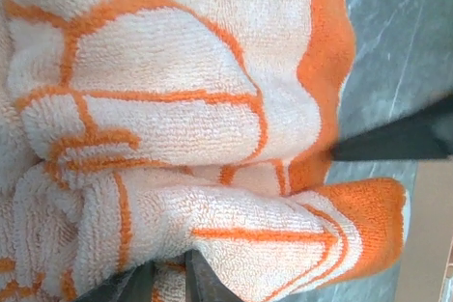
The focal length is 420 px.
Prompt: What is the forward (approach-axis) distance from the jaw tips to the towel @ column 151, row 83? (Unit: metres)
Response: 0.031 m

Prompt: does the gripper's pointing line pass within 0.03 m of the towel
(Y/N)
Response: N

